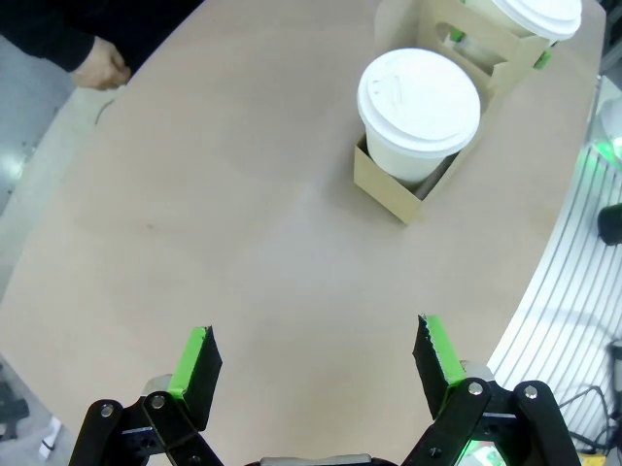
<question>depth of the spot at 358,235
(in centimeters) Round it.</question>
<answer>40 cm.</answer>
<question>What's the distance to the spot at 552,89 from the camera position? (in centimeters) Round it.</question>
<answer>44 cm.</answer>
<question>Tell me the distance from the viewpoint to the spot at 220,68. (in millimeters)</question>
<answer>432 mm.</answer>
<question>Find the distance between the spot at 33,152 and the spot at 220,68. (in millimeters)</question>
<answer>1568 mm.</answer>
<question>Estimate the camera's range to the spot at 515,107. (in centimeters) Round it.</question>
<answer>43 cm.</answer>
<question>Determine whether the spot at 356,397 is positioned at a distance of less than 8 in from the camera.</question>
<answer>No.</answer>
